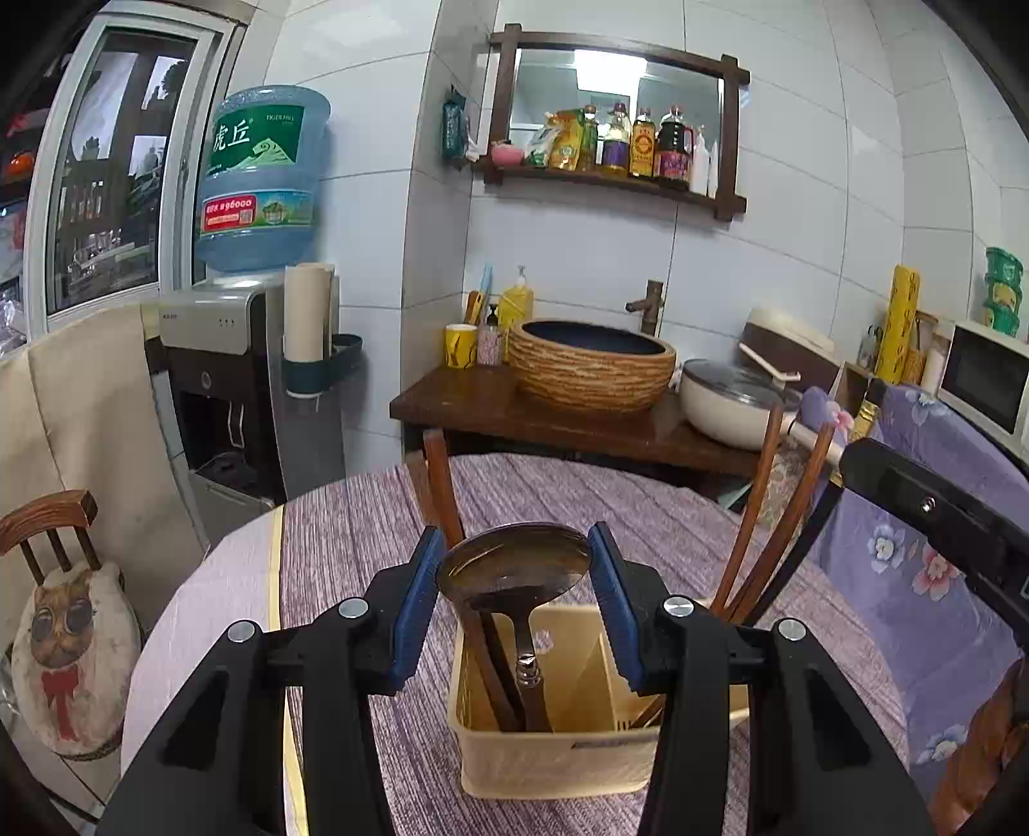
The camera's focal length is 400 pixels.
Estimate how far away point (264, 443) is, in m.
0.625
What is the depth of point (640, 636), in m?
0.071
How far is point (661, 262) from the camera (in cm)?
97.6
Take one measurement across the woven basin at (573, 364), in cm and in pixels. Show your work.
Actual span ~ 33.7 cm
Edge pixels: (508, 354), (668, 380)
Span in the image = sqrt((668 - 508)**2 + (380 - 354)**2) = 162 px
